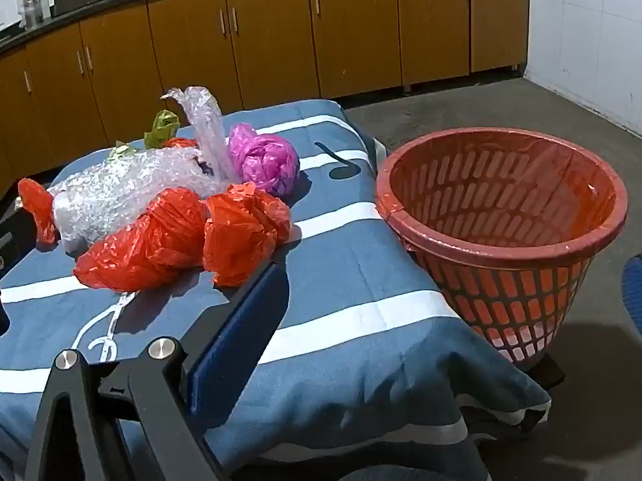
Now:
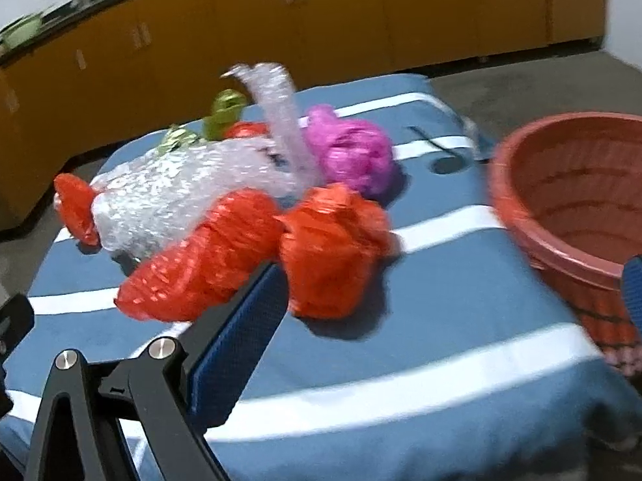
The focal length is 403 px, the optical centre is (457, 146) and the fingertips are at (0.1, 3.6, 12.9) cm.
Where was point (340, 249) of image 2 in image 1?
[245, 224]
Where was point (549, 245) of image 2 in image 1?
[418, 231]
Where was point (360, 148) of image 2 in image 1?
[269, 156]
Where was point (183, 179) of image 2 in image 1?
[130, 178]
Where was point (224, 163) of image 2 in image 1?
[162, 166]
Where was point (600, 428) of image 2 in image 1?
[472, 389]
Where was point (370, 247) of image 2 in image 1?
[272, 230]
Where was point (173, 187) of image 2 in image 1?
[121, 185]
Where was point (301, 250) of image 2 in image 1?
[216, 225]
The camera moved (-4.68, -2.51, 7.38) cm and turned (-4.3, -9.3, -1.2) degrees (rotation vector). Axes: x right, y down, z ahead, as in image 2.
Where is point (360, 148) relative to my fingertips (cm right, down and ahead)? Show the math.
Match in image 1: (269, 156)
Lens distortion: large, but it mostly cancels out here
Without the rotation = (269, 156) rotated by (4.3, 9.3, 1.2) degrees = (344, 123)
Shift in y = 123 - 148 = -25 px
Pixels from centre = 123 - 146 = -23 px
Depth = (focal length * move down - pixels from centre * move ahead) / shift = (403 * (-2.51) - (-23) * 7.38) / (-25) = (-1011.53 - (-169.74)) / (-25) = -841.79 / (-25) = 33.7 cm
Right of the camera ≈ -8.3 cm
Down from the camera ≈ 0.2 cm
From the fingertips = (right, down, depth) - fingertips = (-8.3, 0.2, 33.7) - (0.1, 3.6, 12.9) = (-8.4, -3.4, 20.8) cm
Between the fingers? no
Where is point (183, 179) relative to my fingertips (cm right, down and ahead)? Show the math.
Match in image 1: (130, 178)
Lens distortion: too large to triangulate
Depth by eye ≈ 26.4 cm
Right of the camera ≈ -21.7 cm
Down from the camera ≈ 2.6 cm
From the fingertips = (right, down, depth) - fingertips = (-21.7, 2.6, 26.4) - (0.1, 3.6, 12.9) = (-21.8, -1.0, 13.5) cm
Between the fingers? no
